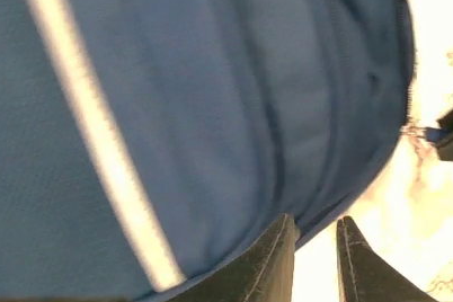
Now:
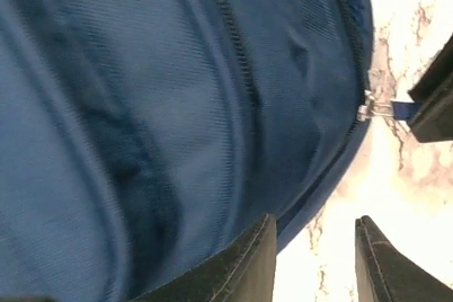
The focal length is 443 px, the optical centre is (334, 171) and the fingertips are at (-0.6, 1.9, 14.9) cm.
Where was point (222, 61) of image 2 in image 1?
[337, 77]
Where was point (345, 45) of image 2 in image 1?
[398, 77]
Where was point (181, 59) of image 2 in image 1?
[311, 73]
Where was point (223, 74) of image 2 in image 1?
[337, 86]
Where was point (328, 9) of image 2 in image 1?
[392, 50]
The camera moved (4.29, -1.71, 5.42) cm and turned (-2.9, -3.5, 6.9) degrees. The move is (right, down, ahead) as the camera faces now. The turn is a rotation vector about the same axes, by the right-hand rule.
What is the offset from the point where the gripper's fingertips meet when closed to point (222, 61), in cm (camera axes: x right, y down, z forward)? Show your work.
Match in image 1: (337, 77)
Lens distortion: small
With the camera's turn undone = (337, 77) rotated by (2.9, 3.5, -6.9) degrees = (351, 52)
Parallax in x = 351 - 222 = 129 px
Pixels from centre = 351 - 334 = 17 px
Depth = (focal length × move right - pixels from centre × move ahead) / parallax = (443 × 4.29 - 17 × 5.42) / 129 = (1900.47 - 92.14) / 129 = 1808.33 / 129 = 14.0 cm
Right of the camera = (x - centre x) × depth / focal length = (222 - 334) × 14.0 / 443 = -3.5 cm
Down from the camera = (y - centre y) × depth / focal length = (61 - 171) × 14.0 / 443 = -3.5 cm
Offset = (right, down, depth) - fingertips = (-3.5, -3.5, 14.0) - (-0.6, 1.9, 14.9) = (-2.9, -5.4, -0.9) cm
Would the fingertips close on that exact spot? no
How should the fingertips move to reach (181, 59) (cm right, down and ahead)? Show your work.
Match in image 1: (311, 73)
Lens distortion: small
With the camera's turn undone = (311, 73) rotated by (2.9, 3.5, -6.9) degrees = (325, 51)
Parallax in x = 325 - 181 = 144 px
Pixels from centre = 325 - 334 = -9 px
Depth = (focal length × move right - pixels from centre × move ahead) / parallax = (443 × 4.29 - (-9) × 5.42) / 144 = (1900.47 - (-48.78)) / 144 = 1949.25 / 144 = 13.5 cm
Right of the camera = (x - centre x) × depth / focal length = (181 - 334) × 13.5 / 443 = -4.7 cm
Down from the camera = (y - centre y) × depth / focal length = (59 - 171) × 13.5 / 443 = -3.4 cm
Offset = (right, down, depth) - fingertips = (-4.7, -3.4, 13.5) - (-0.6, 1.9, 14.9) = (-4.1, -5.3, -1.4) cm
Would the fingertips close on that exact spot? no
